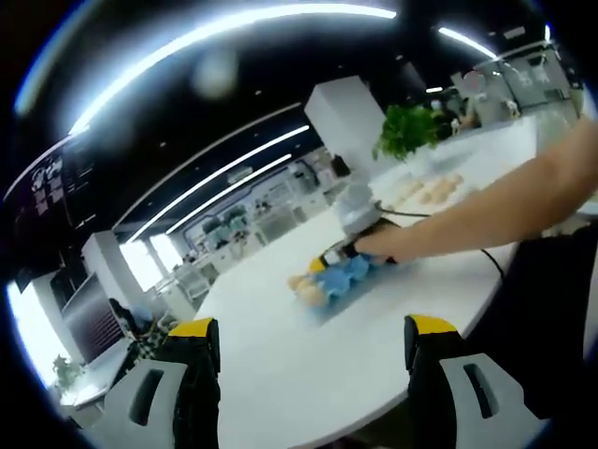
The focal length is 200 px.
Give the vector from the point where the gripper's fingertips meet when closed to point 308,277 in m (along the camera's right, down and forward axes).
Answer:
(0.003, 0.057, 0.291)

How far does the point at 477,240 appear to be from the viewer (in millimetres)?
171

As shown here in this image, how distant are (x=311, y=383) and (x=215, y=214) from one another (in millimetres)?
5534

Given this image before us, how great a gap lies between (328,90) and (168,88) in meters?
2.741

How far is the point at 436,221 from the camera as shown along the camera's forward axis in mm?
219

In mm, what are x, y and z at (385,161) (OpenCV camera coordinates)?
(1439, -1224, 3381)

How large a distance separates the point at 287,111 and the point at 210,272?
3623mm

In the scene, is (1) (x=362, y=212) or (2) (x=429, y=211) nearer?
(1) (x=362, y=212)

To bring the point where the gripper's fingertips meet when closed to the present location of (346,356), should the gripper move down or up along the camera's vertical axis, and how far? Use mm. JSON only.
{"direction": "down", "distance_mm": 123}

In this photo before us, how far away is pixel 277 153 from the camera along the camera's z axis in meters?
5.121

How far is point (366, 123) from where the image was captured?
3263mm

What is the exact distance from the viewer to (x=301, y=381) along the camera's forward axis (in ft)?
0.691

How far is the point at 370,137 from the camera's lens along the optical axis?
330.5 cm

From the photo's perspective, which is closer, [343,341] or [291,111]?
[343,341]

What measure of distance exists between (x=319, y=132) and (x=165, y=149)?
3159 millimetres

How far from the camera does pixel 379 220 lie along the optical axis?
33.2 cm

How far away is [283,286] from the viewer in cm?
54.2

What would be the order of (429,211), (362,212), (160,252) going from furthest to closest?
(160,252), (429,211), (362,212)

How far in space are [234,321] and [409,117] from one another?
3.323 feet

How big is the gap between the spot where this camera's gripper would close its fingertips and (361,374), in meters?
0.152

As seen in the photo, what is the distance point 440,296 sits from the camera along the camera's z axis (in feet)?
0.713

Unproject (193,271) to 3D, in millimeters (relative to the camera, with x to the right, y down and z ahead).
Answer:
(-1779, 695, 2660)

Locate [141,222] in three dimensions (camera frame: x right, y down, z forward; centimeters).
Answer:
(-452.8, -12.8, 396.8)

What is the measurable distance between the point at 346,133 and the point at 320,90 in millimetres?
977

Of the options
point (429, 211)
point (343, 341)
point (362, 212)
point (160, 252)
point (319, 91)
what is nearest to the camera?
point (343, 341)

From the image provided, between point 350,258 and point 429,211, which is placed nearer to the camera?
point 350,258

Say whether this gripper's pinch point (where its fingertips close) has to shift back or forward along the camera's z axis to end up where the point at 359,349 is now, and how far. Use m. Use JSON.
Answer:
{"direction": "forward", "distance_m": 0.098}
